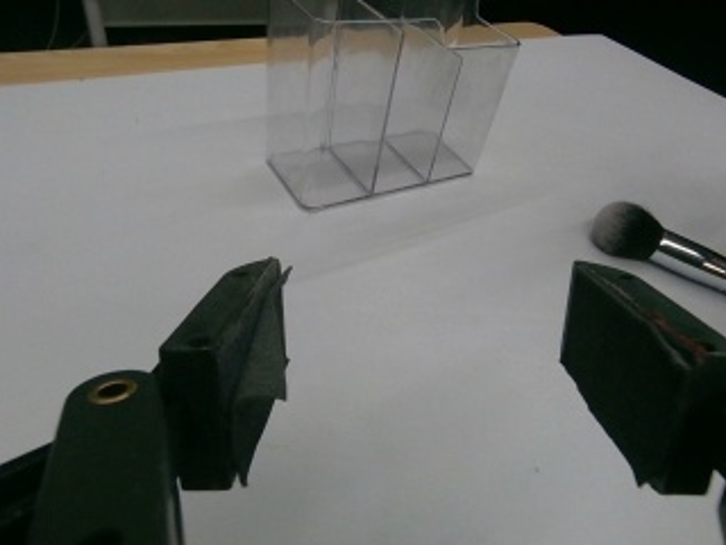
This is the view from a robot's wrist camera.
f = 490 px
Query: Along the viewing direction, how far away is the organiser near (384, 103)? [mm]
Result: Around 246 mm.
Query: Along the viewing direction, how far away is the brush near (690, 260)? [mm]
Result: It's 275 mm away.
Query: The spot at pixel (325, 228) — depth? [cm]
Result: Somewhere near 26.9 cm.
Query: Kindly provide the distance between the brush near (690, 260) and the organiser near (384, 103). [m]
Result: Roughly 0.195 m in a straight line.
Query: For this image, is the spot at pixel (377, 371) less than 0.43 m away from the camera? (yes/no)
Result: Yes.
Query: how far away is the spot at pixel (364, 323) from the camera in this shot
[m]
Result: 0.225 m from the camera.
